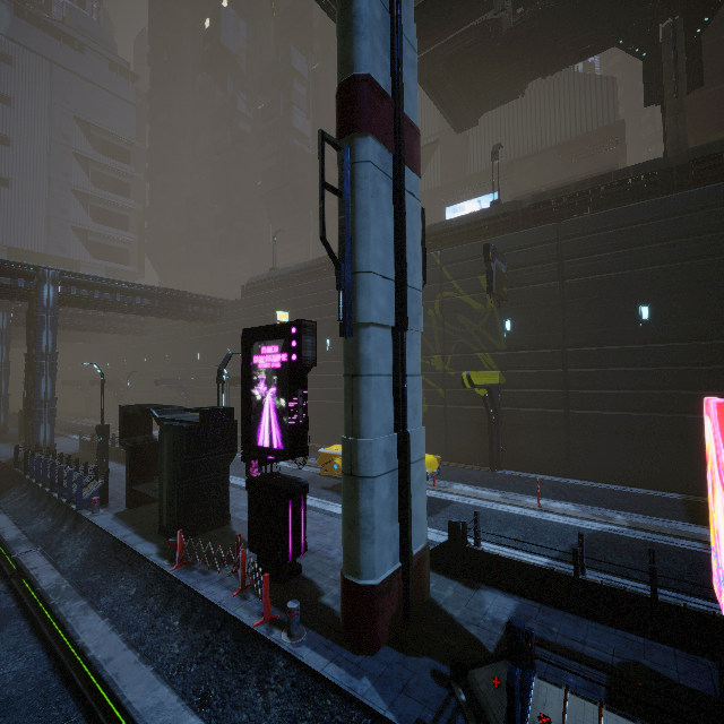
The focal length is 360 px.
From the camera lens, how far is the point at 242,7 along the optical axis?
180ft

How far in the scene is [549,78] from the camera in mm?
31391

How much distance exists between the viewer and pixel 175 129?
234 feet

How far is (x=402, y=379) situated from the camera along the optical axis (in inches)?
277

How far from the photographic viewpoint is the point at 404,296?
7031mm

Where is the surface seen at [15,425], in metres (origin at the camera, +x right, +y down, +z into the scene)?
(-36.28, 6.69, 37.88)

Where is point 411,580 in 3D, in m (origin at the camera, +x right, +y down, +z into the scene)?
(0.93, 4.14, 6.84)

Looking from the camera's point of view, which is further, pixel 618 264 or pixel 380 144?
pixel 618 264

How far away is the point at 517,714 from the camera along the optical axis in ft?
13.6

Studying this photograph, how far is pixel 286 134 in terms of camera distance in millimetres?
47031

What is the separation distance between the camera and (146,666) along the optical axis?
644 centimetres

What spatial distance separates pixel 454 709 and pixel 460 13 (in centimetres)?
2643

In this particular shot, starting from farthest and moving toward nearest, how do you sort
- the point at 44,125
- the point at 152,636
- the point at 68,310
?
1. the point at 44,125
2. the point at 68,310
3. the point at 152,636

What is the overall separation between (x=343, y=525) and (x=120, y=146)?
82.2 metres

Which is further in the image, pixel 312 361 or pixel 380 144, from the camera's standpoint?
pixel 312 361

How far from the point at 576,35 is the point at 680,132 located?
8399 mm

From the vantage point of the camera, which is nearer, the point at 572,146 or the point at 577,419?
the point at 577,419

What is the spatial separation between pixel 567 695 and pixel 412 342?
18.7 ft

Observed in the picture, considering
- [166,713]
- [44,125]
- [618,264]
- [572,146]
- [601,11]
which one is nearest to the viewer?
[166,713]

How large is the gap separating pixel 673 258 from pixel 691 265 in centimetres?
64

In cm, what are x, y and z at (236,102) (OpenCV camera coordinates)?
(-1860, -3864, 5388)

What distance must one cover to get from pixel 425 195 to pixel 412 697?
1590 inches

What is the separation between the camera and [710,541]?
10.1 metres
